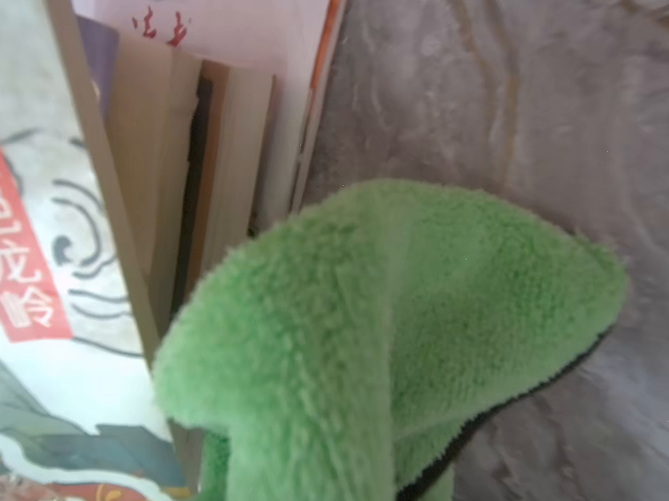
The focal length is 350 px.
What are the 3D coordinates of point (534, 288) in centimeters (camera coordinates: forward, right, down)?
(8.6, 4.6, 0.8)

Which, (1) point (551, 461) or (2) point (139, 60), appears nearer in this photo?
(2) point (139, 60)

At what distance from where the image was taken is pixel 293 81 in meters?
0.131

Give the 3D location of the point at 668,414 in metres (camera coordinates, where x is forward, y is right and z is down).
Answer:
(0.101, 0.088, 0.041)

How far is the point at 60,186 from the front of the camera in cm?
6.1

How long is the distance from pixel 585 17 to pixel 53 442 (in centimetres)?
18.0

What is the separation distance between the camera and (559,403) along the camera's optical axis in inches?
4.44

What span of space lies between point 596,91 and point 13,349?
0.511 feet

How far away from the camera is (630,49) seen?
0.096m

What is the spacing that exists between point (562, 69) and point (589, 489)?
115 mm

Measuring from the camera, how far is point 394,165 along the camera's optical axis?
0.422 feet

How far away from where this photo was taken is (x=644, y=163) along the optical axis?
97 millimetres

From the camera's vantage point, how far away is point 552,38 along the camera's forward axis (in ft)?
0.338

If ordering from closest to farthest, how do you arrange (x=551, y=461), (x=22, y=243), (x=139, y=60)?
(x=22, y=243) < (x=139, y=60) < (x=551, y=461)

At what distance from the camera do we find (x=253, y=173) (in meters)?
0.125

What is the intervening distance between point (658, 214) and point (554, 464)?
0.075 meters

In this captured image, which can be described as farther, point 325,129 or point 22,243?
point 325,129

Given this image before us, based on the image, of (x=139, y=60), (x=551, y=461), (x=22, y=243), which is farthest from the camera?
(x=551, y=461)

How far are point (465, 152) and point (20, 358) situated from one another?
13.3 cm

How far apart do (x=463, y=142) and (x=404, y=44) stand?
0.120 ft

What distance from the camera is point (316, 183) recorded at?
14.5 cm

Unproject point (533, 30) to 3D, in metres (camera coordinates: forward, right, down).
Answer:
(0.105, 0.054, -0.056)

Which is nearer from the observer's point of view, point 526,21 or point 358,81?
point 526,21
